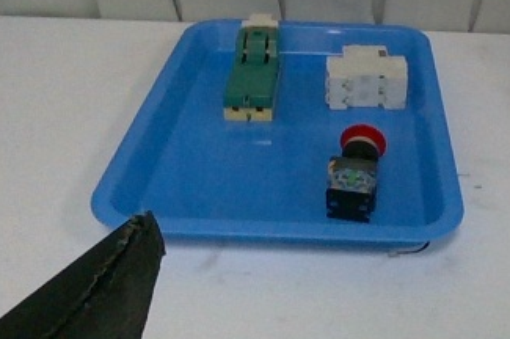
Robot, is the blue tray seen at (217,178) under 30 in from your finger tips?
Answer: Yes.
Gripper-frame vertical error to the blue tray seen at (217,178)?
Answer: 9.9 in down.
